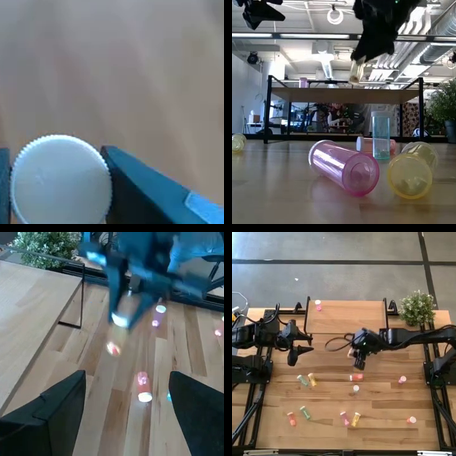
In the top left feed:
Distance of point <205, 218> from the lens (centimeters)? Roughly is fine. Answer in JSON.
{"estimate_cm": 7}
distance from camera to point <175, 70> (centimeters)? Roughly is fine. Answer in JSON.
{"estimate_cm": 34}
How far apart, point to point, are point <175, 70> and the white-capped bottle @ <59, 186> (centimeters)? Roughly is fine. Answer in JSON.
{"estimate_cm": 26}
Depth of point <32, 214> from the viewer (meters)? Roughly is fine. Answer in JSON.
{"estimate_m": 0.09}
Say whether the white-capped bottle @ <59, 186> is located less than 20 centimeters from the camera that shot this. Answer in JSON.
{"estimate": true}
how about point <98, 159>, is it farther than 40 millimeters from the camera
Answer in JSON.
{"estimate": true}
